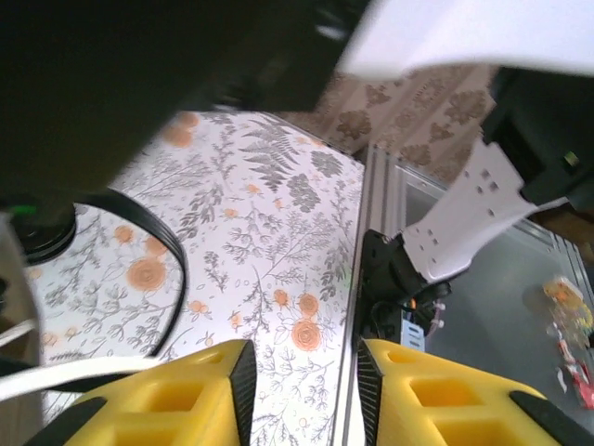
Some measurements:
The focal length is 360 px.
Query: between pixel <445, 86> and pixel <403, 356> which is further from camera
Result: Pixel <445, 86>.
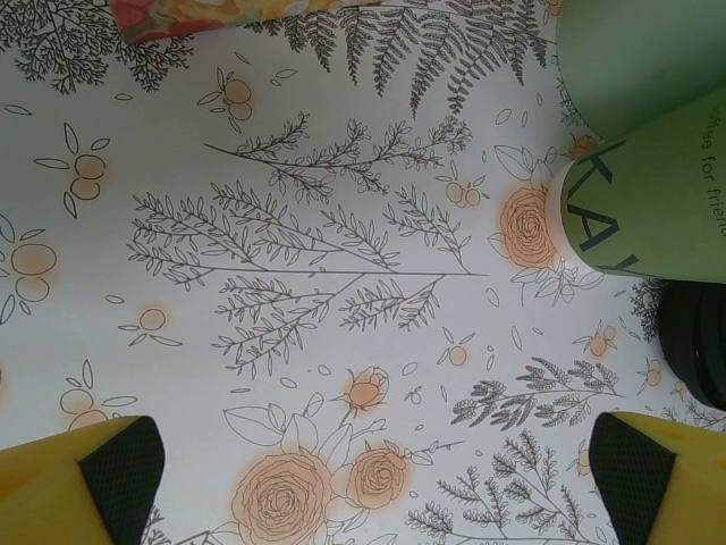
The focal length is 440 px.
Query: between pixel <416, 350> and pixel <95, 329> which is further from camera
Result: Pixel <416, 350>.
